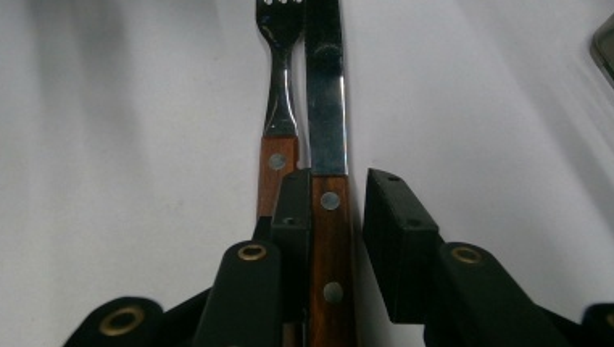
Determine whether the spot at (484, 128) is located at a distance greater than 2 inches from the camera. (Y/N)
Y
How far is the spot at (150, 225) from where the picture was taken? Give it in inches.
4.8 inches
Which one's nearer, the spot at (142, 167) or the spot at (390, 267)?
the spot at (390, 267)
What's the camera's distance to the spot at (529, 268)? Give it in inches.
4.3 inches
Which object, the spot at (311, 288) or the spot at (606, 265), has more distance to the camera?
the spot at (606, 265)
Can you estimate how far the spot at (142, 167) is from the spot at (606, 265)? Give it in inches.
6.2 inches
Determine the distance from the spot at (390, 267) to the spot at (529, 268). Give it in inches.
2.4 inches
